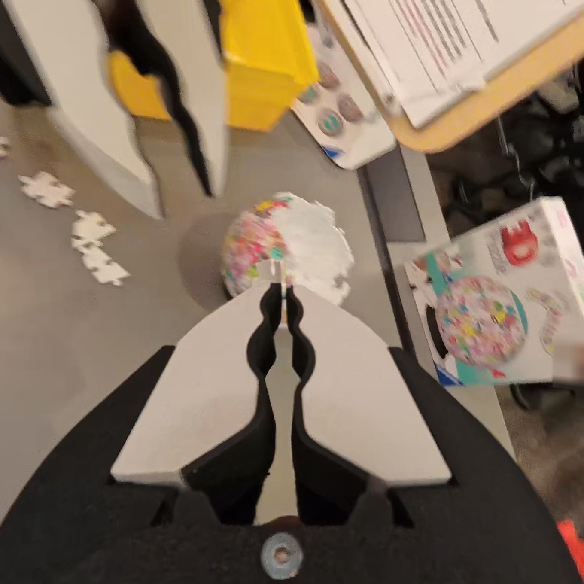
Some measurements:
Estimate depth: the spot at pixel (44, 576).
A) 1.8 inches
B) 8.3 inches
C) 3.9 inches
A)
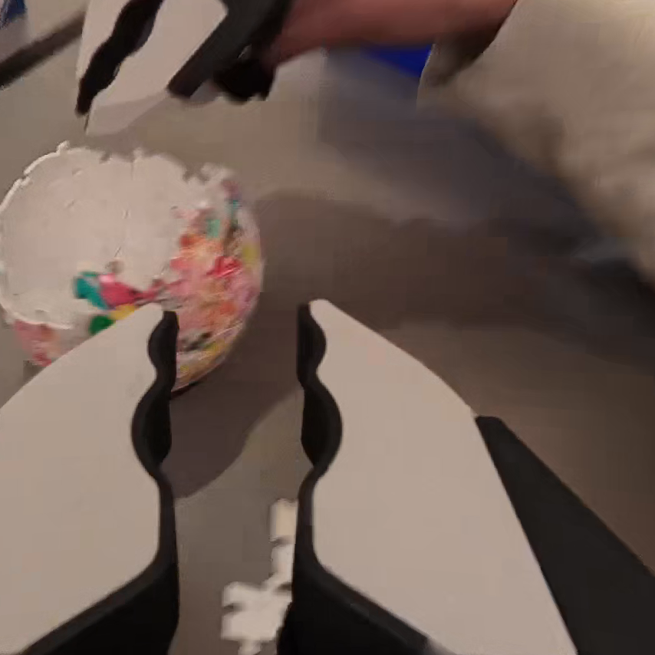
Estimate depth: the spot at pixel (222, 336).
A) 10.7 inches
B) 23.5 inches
A)
